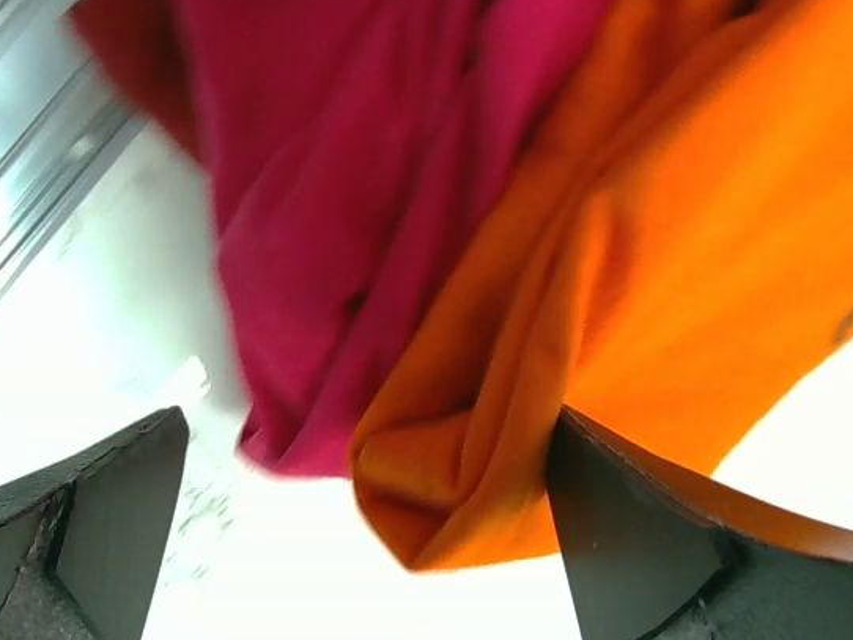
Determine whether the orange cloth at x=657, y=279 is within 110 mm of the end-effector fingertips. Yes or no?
yes
